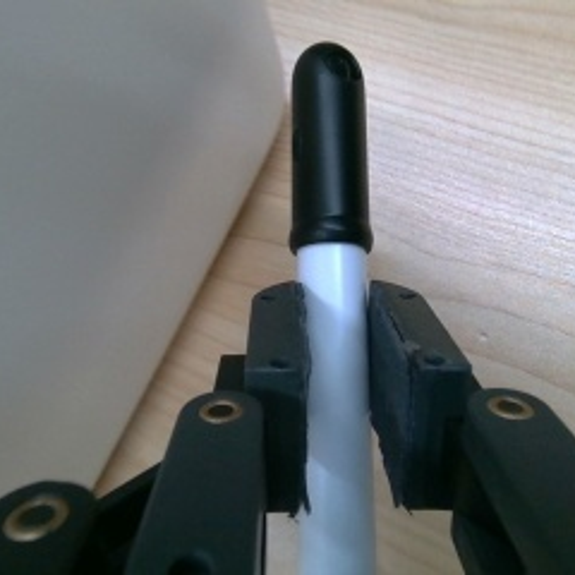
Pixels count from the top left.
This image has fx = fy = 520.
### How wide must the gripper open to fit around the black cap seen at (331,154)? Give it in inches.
It's about 0.5 in across.

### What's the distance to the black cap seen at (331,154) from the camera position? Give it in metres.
That's 0.095 m.

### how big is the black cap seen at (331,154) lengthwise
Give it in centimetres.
3.7 cm, roughly.

